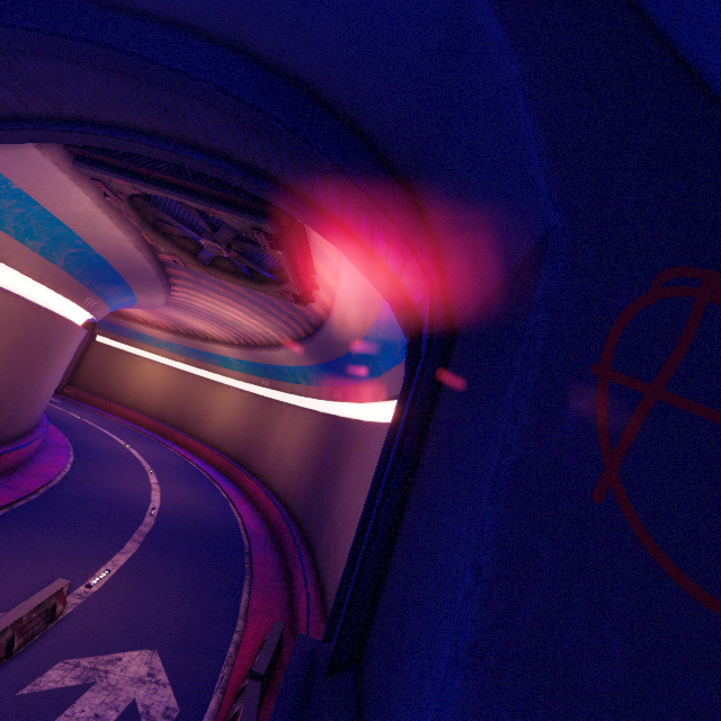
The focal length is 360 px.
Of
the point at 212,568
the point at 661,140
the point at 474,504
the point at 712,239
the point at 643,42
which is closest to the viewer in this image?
the point at 474,504

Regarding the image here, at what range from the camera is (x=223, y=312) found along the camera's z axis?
2542cm

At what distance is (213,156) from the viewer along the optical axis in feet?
25.5

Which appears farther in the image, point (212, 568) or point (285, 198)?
point (212, 568)

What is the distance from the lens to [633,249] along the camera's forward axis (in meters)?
2.17

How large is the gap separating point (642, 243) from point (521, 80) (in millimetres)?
1374

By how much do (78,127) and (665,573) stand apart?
11649 millimetres

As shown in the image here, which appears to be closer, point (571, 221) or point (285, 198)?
point (571, 221)

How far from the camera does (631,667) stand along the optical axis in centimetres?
170

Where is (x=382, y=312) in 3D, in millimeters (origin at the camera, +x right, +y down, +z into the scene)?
(610, -1330, 10016)

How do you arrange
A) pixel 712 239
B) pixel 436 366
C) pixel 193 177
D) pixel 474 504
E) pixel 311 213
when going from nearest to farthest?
pixel 474 504
pixel 712 239
pixel 436 366
pixel 311 213
pixel 193 177

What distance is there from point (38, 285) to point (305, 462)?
1569 cm

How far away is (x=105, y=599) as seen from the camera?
10797 mm

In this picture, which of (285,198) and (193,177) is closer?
(285,198)

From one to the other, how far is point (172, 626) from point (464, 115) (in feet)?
46.2

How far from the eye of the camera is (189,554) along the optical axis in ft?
50.6

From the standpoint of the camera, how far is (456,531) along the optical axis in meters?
2.19

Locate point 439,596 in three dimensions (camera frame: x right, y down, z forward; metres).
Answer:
(0.46, 1.38, 2.11)

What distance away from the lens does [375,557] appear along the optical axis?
415 centimetres

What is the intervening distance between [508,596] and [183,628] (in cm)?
1278

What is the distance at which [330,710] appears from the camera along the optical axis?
3.36 m

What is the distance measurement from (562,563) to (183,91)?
794 centimetres

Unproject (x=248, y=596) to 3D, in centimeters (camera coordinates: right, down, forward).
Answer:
(-427, 900, 1374)
